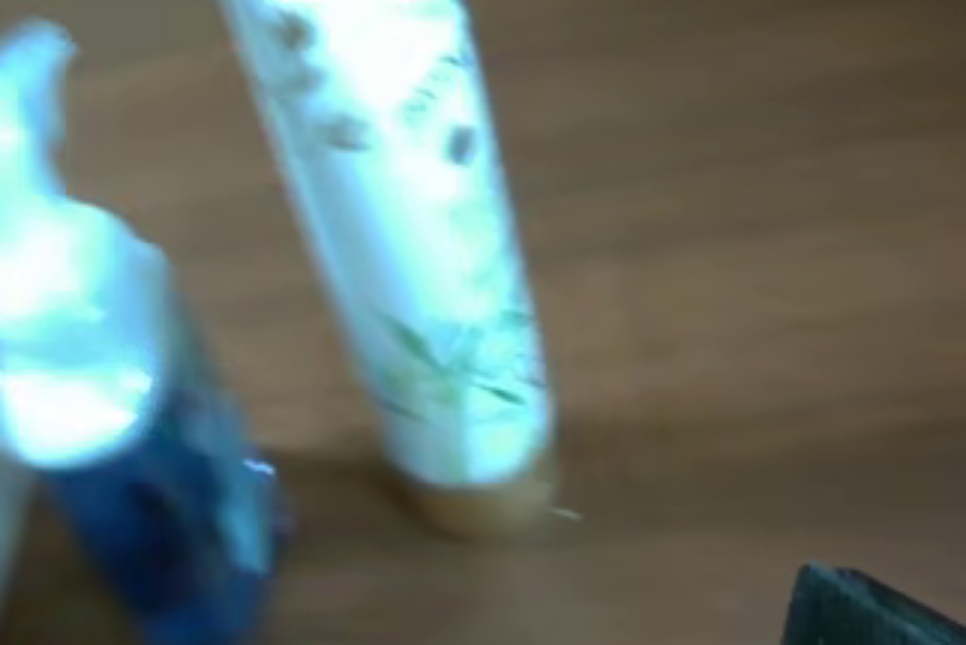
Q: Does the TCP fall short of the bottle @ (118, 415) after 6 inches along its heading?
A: nope
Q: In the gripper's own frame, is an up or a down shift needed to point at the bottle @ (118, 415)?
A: Shift down.
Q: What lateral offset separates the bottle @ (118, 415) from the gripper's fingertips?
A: From here, 2.1 inches to the left.
